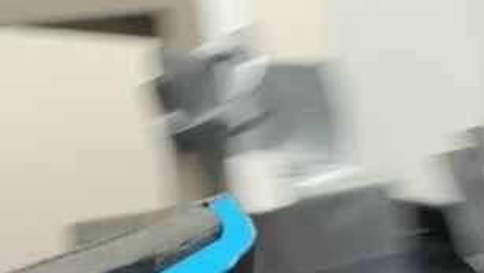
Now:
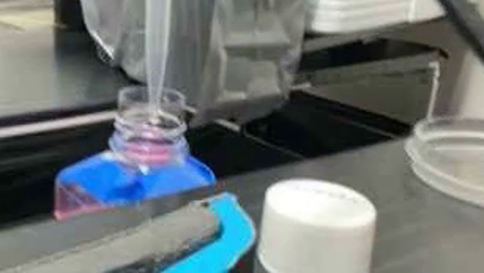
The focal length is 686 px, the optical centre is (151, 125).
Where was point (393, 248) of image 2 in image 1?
out of view
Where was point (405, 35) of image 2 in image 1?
out of view
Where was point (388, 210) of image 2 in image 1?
out of view
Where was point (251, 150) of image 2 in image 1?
out of view
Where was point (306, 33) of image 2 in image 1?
out of view
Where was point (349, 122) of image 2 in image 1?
out of view
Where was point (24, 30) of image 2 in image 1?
hidden
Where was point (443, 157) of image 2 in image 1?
out of view
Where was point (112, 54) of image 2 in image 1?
out of view
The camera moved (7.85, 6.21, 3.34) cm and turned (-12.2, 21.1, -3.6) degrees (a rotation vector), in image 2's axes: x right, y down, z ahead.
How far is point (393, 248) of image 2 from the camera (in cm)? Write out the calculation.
In image 1: out of view, so can't triangulate
Estimated depth: about 27.2 cm
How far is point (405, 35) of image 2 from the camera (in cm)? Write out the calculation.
In image 1: out of view, so can't triangulate
Estimated depth: about 74.0 cm
